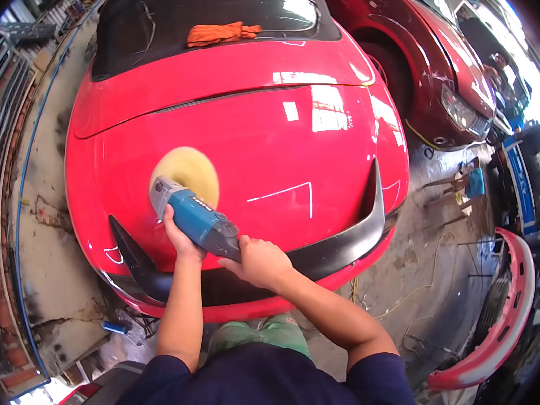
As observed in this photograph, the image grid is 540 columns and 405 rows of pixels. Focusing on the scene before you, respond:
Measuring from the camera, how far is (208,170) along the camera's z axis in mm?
524

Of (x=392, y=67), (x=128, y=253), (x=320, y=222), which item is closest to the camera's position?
(x=128, y=253)

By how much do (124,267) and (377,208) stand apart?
0.99 m

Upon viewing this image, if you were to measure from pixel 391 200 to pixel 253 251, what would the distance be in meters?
0.75

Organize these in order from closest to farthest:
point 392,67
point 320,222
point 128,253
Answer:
point 128,253
point 320,222
point 392,67

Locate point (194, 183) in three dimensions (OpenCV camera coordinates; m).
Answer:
(-0.197, -0.051, 0.519)

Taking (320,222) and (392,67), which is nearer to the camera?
(320,222)

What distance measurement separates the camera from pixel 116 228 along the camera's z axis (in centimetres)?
54.2

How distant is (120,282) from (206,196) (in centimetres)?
57.8

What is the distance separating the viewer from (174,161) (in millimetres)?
520

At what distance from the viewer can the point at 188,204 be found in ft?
1.39

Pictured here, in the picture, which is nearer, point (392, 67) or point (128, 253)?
point (128, 253)

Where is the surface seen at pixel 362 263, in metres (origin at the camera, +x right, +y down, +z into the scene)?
(0.423, 0.277, 0.855)

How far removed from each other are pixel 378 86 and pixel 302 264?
2.813 feet

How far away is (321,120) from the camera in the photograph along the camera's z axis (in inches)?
59.62

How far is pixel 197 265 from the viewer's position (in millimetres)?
428

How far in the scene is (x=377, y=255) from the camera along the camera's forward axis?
2.907 feet

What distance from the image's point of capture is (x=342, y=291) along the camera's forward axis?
1.35 metres

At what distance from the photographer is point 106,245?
0.65m

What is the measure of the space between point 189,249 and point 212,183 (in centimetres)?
18.9

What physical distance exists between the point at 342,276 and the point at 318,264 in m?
0.36

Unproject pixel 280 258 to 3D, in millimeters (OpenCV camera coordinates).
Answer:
(21, 107, 393)
